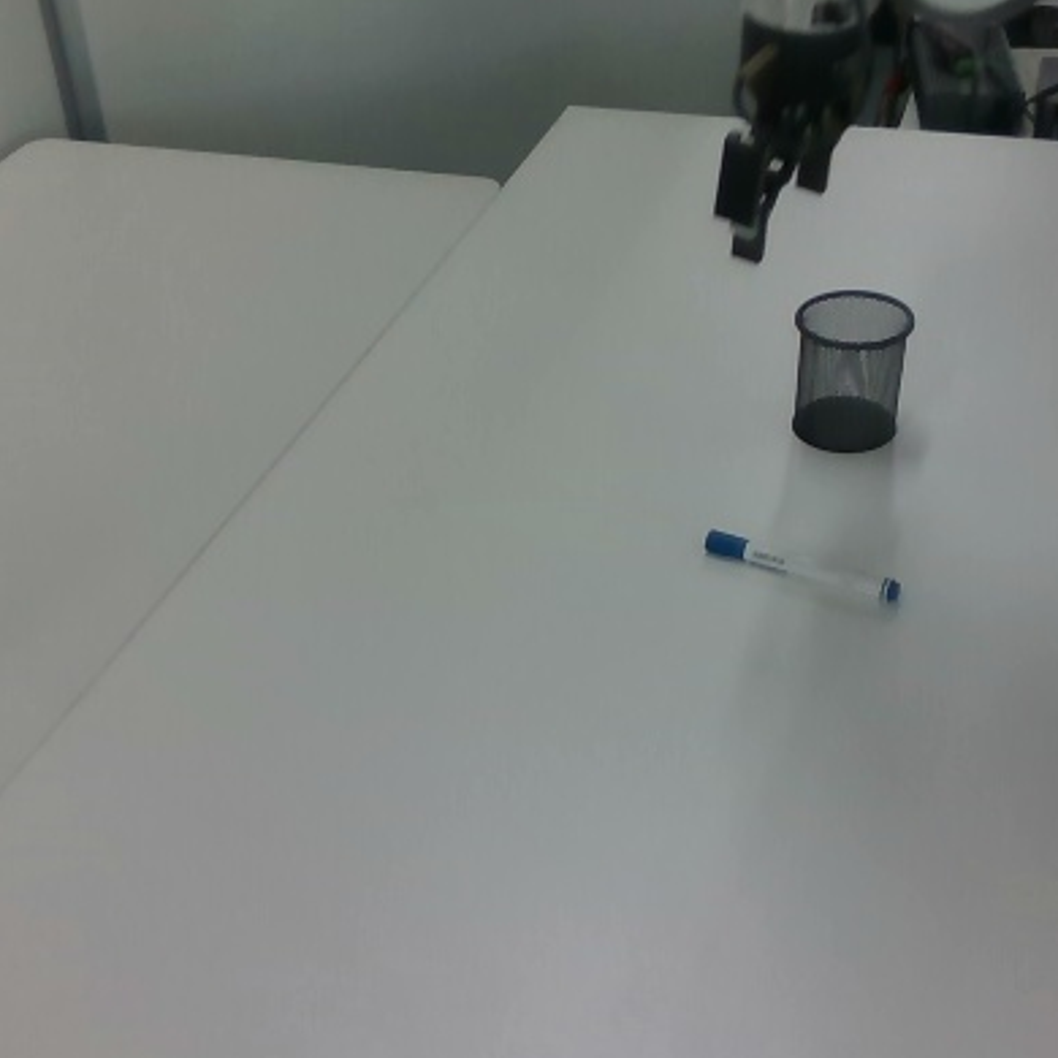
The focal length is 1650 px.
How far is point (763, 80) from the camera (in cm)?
101.6
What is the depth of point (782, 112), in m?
1.024
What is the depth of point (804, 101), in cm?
101.5
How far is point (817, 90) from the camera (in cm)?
100.9
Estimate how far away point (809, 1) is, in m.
0.958
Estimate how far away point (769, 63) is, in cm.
100.6
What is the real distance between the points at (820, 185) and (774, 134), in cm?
12.4
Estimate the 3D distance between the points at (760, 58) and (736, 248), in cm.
12.9
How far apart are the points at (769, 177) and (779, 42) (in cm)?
8.8
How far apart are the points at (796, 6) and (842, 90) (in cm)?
7.4
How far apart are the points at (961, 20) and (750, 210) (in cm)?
19.9
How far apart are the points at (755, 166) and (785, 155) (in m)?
0.045
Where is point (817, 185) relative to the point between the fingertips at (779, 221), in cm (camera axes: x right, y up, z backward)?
3.0, 2.8, -1.7
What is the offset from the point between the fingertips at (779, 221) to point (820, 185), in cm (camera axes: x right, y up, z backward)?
3.1, 2.8, -1.6
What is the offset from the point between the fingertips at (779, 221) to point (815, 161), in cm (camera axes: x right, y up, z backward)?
2.5, 4.2, -0.6
